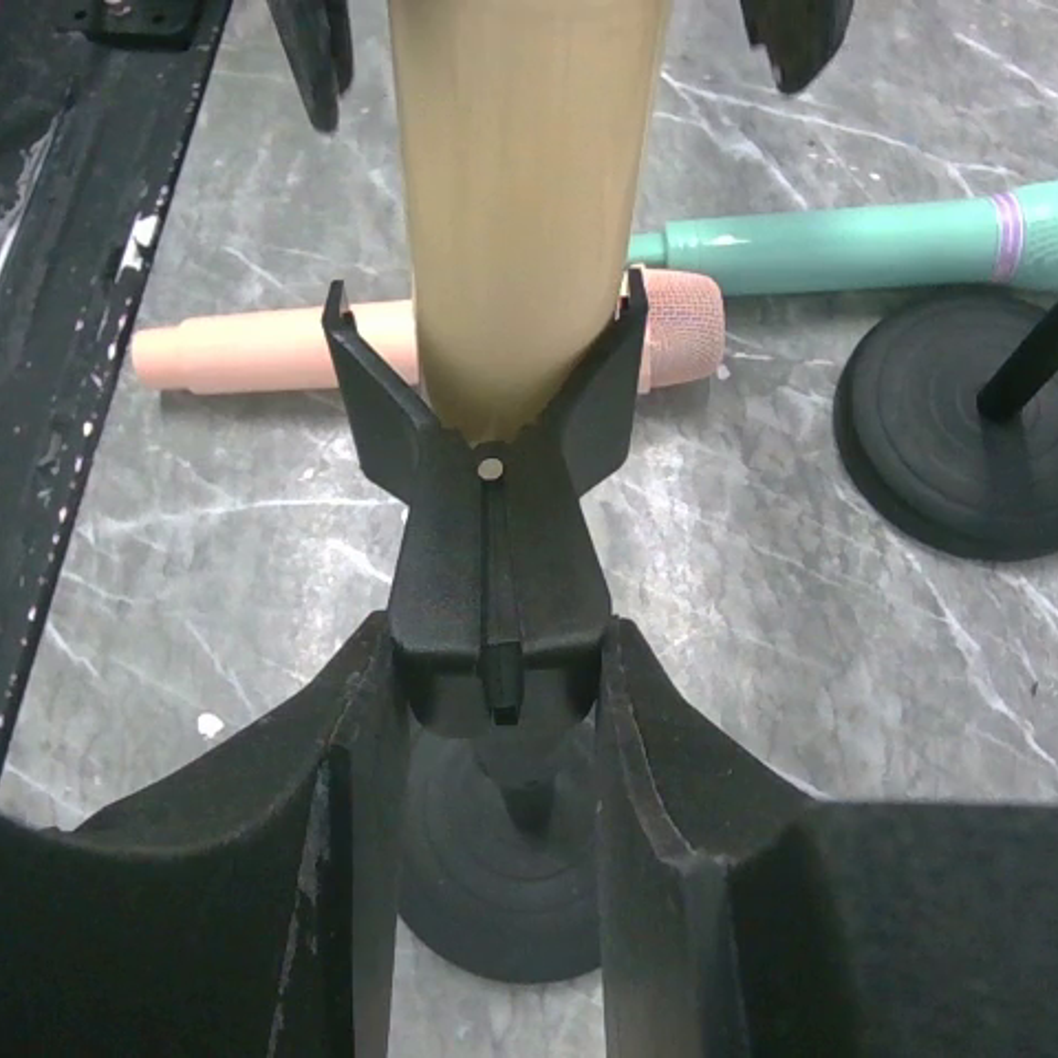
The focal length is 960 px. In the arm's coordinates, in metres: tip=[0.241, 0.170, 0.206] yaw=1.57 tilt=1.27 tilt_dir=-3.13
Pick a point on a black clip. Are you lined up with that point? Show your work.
Black clip: pixel (490, 508)
Where the gripper would land if lowered vertically: (505, 644)
Error right in the image: about -0.001 m
Error up in the image: about 0.015 m
Image right, in the arm's axes = (cos(yaw), sin(yaw)) = (cos(1.57), sin(1.57)) = (0.001, 1.000)
Image up, in the arm's axes = (-sin(yaw), cos(yaw)) = (-1.000, 0.001)
Move = error right * image right + error up * image up = -0.001 * (0.001, 1.000) + 0.015 * (-1.000, 0.001) = (-0.015, -0.001) m
Target = tip + move = (0.241, 0.170) + (-0.015, -0.001) = (0.226, 0.169) m
Length of the move = sqrt((-0.015)^2 + (-0.001)^2) = 0.015 m
Lined up (within 0.02 m)? 0.015 < 0.02, so yes
